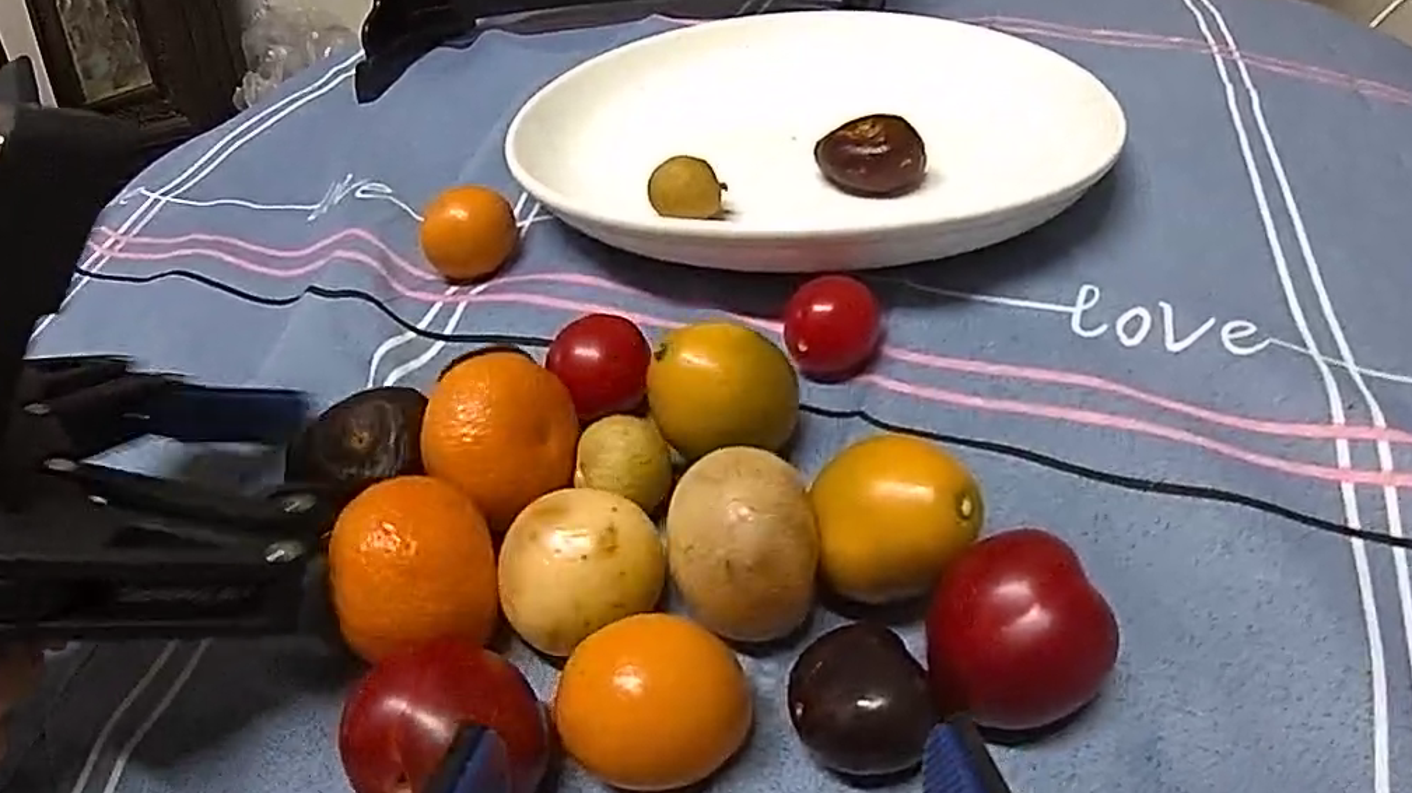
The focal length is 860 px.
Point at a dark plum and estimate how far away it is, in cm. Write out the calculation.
Location: (857, 697)
Edges: (834, 628), (887, 781)
Size in the image = √((887 - 834)² + (781 - 628)²) = 162 px
Actual size ≈ 3.2 cm
Depth = focal length × actual size / size in the image = 860 × 3.2 / 162 = 17.0 cm
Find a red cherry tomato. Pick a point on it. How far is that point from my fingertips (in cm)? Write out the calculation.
Where the fingertips would meet: at (727, 754), depth ≈ 12.9 cm
Red cherry tomato: at (830, 325), depth ≈ 24.2 cm
Forward = object depth - fingertip depth = 24.2 - 12.9 = 11.3 cm
Right of the fingertips ≈ 3.0 cm
Down from the fingertips ≈ -9.2 cm
Straight-line distance = √(forward² + right² + down²) = √(11.3² + 3.0² + (-9.2)²) = 14.9 cm
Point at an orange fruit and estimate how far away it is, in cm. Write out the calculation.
Location: (652, 704)
Edges: (588, 771), (720, 639)
Size in the image = √((720 - 588)² + (771 - 639)²) = 187 px
Actual size ≈ 3.6 cm
Depth = focal length × actual size / size in the image = 860 × 3.6 / 187 = 16.6 cm
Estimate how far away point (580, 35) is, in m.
0.51
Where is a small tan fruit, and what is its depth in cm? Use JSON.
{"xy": [686, 185], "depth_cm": 29.0}
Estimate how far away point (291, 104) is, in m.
0.52
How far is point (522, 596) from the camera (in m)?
0.18
